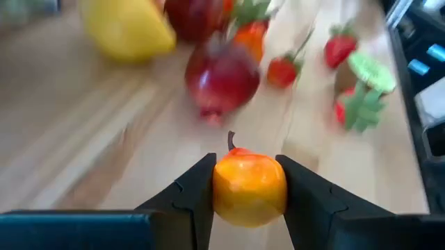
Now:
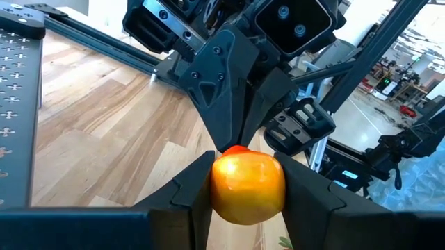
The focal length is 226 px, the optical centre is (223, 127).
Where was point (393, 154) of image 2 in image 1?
out of view
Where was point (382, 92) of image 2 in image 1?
out of view
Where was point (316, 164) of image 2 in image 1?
[395, 15]
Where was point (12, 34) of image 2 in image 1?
out of view
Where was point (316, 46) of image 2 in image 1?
moved
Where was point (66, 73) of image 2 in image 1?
out of view
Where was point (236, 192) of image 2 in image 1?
moved
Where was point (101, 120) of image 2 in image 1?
out of view
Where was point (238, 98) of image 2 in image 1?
out of view
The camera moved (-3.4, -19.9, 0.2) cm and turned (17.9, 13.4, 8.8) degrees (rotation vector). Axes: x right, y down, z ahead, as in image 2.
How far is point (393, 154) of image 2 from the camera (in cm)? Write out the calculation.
Match in image 1: out of view, so can't triangulate
Estimated depth ~ 63.4 cm
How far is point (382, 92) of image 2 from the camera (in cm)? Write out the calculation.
Match in image 1: out of view, so can't triangulate
Estimated depth ~ 464.8 cm
